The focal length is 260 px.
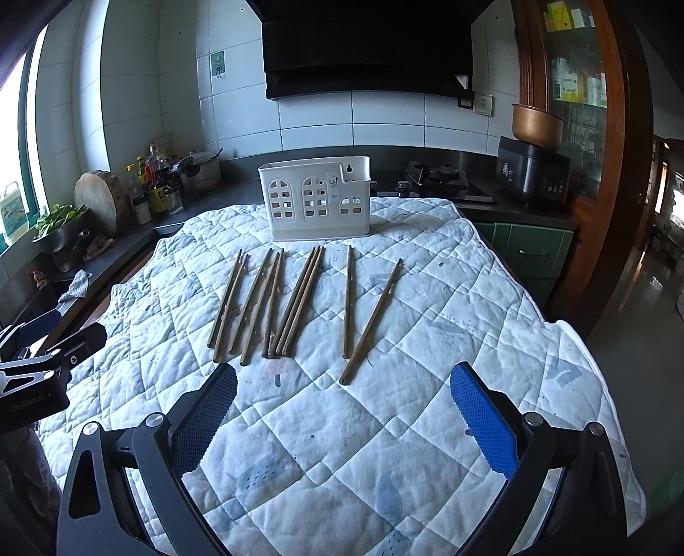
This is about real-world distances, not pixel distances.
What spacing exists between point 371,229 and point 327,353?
0.314 metres

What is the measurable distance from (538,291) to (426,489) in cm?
102.1

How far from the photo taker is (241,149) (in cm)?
106.7

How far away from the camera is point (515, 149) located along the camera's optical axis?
2.287ft

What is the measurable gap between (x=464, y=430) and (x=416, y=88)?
117.4cm

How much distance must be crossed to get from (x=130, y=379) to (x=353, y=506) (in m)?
0.278

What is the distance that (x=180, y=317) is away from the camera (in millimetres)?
318

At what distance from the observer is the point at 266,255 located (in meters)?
0.429

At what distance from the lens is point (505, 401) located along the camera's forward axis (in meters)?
0.073

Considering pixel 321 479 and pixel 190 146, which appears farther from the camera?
pixel 190 146

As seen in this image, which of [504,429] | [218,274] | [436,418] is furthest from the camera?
[218,274]

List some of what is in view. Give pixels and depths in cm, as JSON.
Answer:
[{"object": "quilted cloth", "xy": [428, 300], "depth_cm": 32.5}, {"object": "empty-looking white holder", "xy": [319, 199], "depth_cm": 43.5}]

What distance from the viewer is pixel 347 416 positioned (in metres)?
0.206

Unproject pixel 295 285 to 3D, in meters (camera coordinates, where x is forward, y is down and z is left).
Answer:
(0.367, -0.008, 0.063)

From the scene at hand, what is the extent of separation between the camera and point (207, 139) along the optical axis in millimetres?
1023

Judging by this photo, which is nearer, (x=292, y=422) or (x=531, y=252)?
(x=292, y=422)

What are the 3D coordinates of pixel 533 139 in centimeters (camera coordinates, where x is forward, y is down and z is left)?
(63.2, -54.3, -68.7)

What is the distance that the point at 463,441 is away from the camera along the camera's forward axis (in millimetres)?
176
